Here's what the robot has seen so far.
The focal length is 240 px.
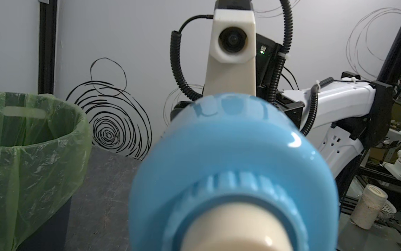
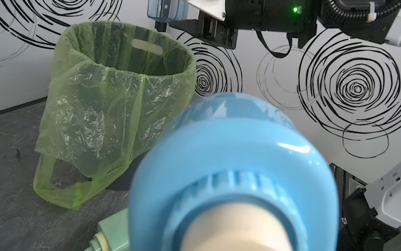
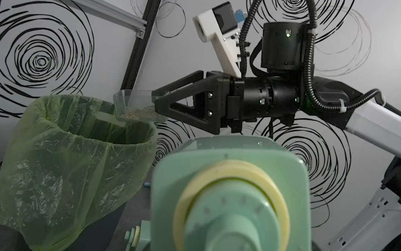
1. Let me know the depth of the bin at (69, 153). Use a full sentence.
In camera coordinates, the bin at (69, 153) has a depth of 35.6 cm.
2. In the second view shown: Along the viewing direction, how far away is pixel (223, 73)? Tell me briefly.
Pixel (223, 73) appears at a camera distance of 81.8 cm.
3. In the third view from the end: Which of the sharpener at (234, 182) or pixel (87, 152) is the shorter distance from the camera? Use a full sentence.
Checking the sharpener at (234, 182) against pixel (87, 152), the one with less depth is the sharpener at (234, 182).
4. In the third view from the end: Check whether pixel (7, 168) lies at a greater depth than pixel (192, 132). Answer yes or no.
Yes.
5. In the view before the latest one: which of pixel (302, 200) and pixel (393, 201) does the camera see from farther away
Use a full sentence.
Of pixel (302, 200) and pixel (393, 201), the one sitting further away is pixel (393, 201).
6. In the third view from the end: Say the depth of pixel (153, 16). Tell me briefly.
Looking through the camera, pixel (153, 16) is about 71.4 cm away.
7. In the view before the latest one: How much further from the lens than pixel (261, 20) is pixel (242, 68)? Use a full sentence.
The front-to-back separation from pixel (261, 20) back to pixel (242, 68) is 49.7 cm.
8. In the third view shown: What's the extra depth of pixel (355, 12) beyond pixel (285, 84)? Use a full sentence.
Subtracting the depth of pixel (285, 84) from that of pixel (355, 12) gives 30.2 cm.
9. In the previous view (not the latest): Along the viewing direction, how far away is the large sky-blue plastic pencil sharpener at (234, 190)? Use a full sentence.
The large sky-blue plastic pencil sharpener at (234, 190) lies at roughly 5.5 cm from the camera.
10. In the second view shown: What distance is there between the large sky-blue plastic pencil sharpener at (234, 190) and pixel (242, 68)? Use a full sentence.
The vector from the large sky-blue plastic pencil sharpener at (234, 190) to pixel (242, 68) has a length of 75.3 cm.
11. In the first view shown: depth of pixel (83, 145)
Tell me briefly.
From the lens, pixel (83, 145) is about 40.4 cm away.
